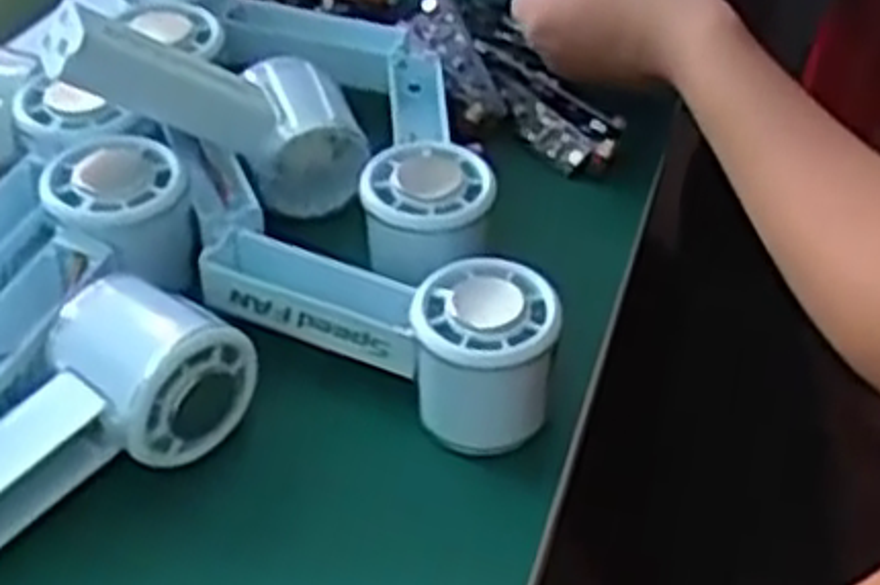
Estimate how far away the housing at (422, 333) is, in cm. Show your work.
Opposite edges: (200, 285), (561, 327)
Actual span ≈ 14.9 cm
Apparent span = √((561 − 200)² + (327 − 285)²) = 363 px
Focal length ≈ 1310 px
Depth = focal length × actual span ÷ apparent span = 1310 × 14.9 ÷ 363 = 53.8 cm
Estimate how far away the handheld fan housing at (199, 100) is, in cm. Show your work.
Opposite edges: (63, 4), (357, 181)
Actual span ≈ 15.4 cm
Apparent span = √((357 − 63)² + (181 − 4)²) = 343 px
Depth = focal length × actual span ÷ apparent span = 1310 × 15.4 ÷ 343 = 58.8 cm
